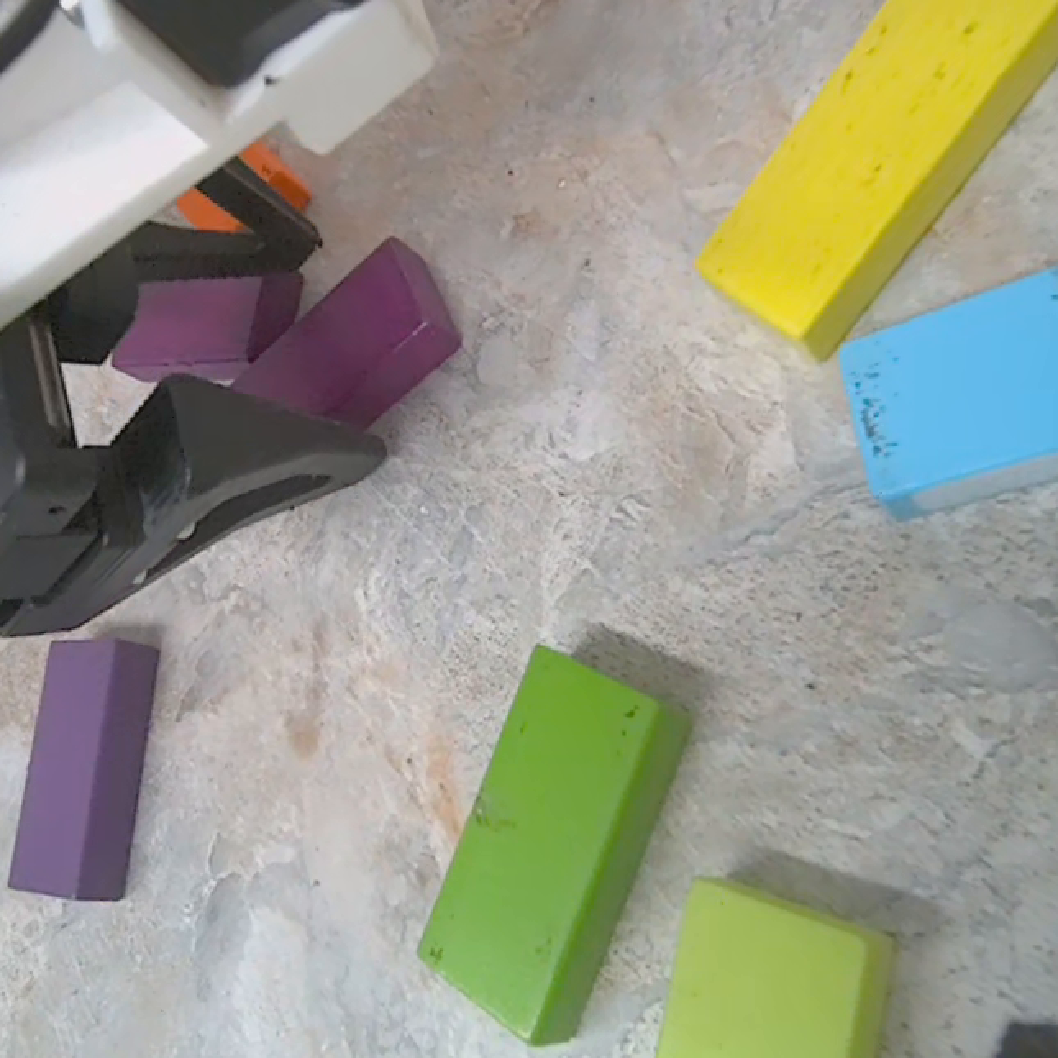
Question: Find the true width of the green block at (584, 760). Answer in cm.
Answer: 3.2 centimetres

Question: Next: the purple block at (82, 786) or the green block at (584, 760), which is closer to the camera?
Answer: The green block

Question: Say how far the purple block at (82, 786) is from the green block at (584, 760). Answer in cm.
Answer: 14.3 centimetres

